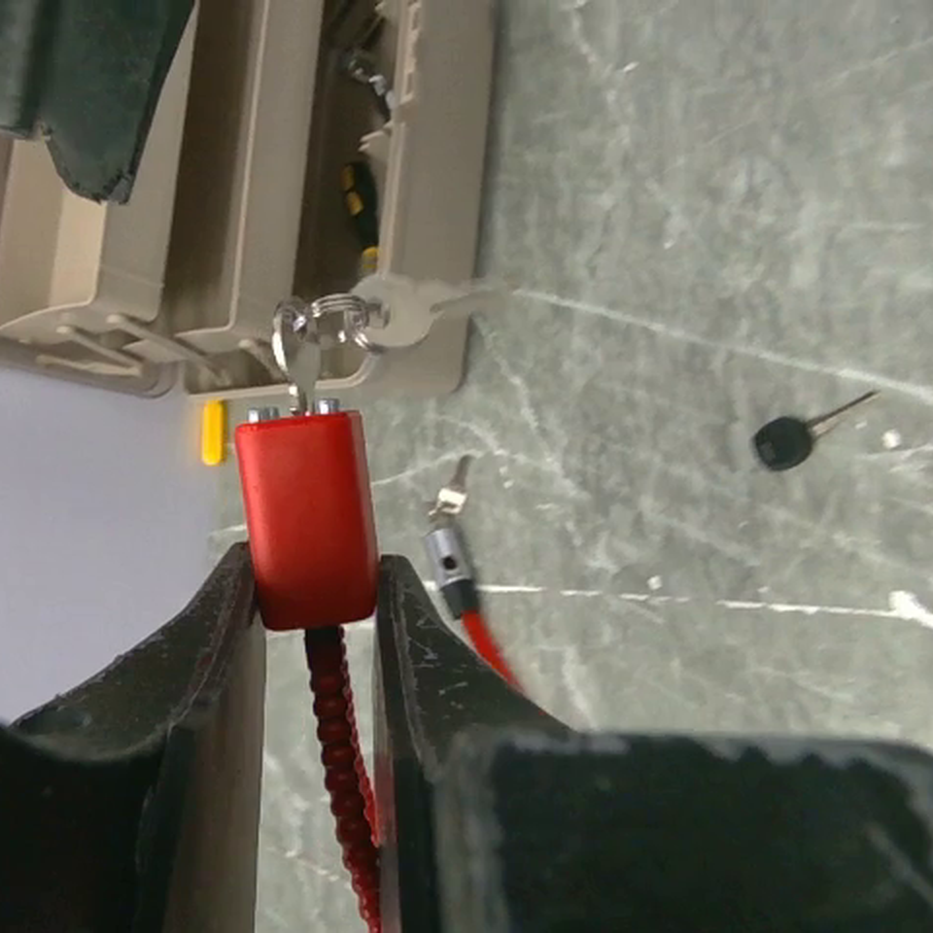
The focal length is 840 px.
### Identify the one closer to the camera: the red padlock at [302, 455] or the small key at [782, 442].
The red padlock

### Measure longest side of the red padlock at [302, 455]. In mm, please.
30 mm

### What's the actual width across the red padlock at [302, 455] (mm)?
18 mm

